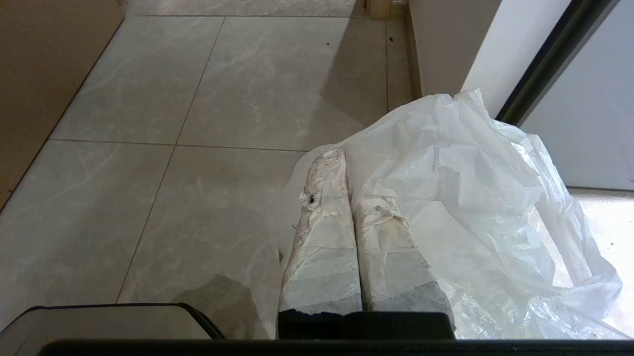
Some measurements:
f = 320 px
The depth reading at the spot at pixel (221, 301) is 0.704 m.
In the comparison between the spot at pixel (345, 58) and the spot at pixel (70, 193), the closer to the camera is the spot at pixel (70, 193).
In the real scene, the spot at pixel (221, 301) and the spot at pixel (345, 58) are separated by 0.834 m, point to point.
